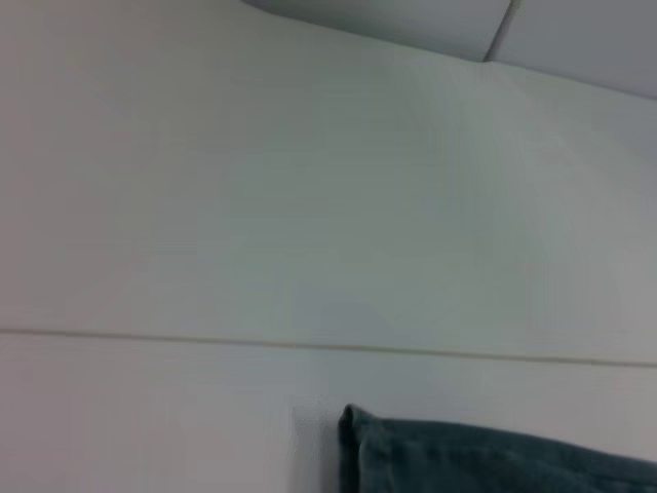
Estimate depth: the point at (356, 89). Report lengths in inches. Answer: I'd estimate 26.7 inches.
Please identify which of the point at (145, 351) and the point at (339, 254) is nearest the camera. Answer: The point at (145, 351), it seems.
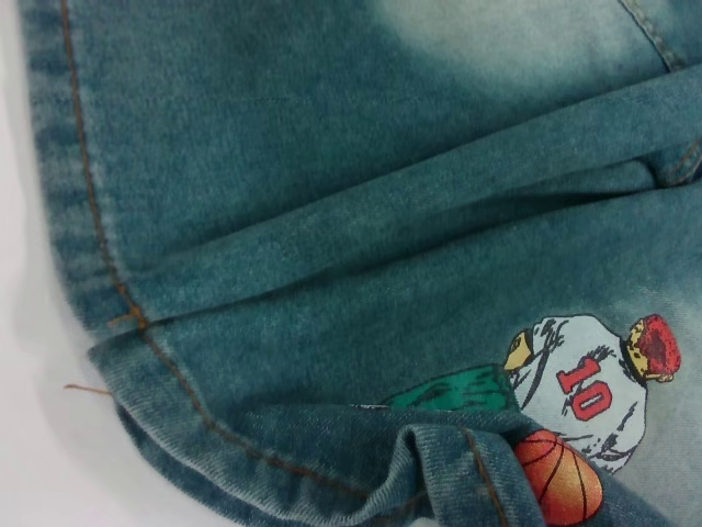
Estimate depth: the point at (138, 223). Report lengths in inches. Answer: I'd estimate 8.0 inches.
Please identify which of the point at (509, 18) and the point at (70, 224) is nearest the camera. Answer: The point at (70, 224), it seems.
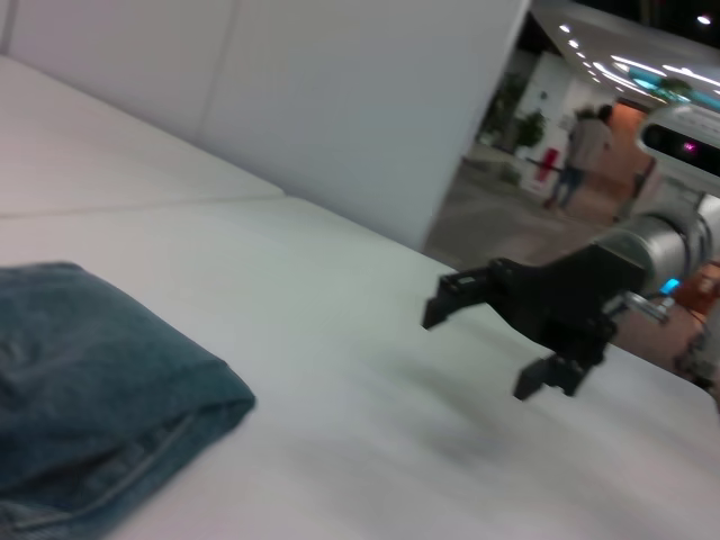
Estimate depth: the point at (558, 474). Report lengths in inches. Answer: I'd estimate 18.1 inches.
Please identify which of the point at (680, 434) and the point at (606, 74) is nearest the camera. Answer: The point at (680, 434), it seems.
